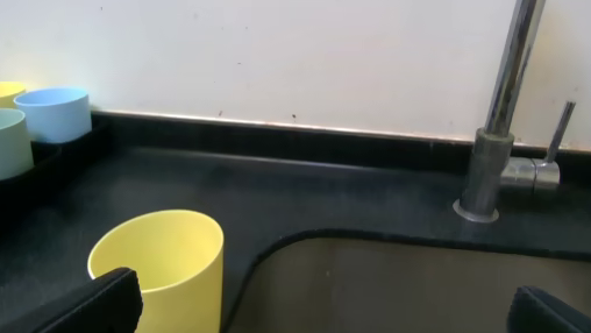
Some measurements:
From the viewpoint of this photo, the spot at pixel x=23, y=115 is 0.42 meters away.
From the viewpoint of this photo, the spot at pixel x=367, y=75 is 0.47 meters away.
From the viewpoint of this photo, the spot at pixel x=34, y=177 is 0.41 meters away.
From the viewpoint of this photo, the spot at pixel x=519, y=9 is 0.32 meters away.
From the viewpoint of this photo, the spot at pixel x=152, y=163 is 0.50 meters away.
From the viewpoint of this photo, the spot at pixel x=393, y=86 is 0.47 meters away.
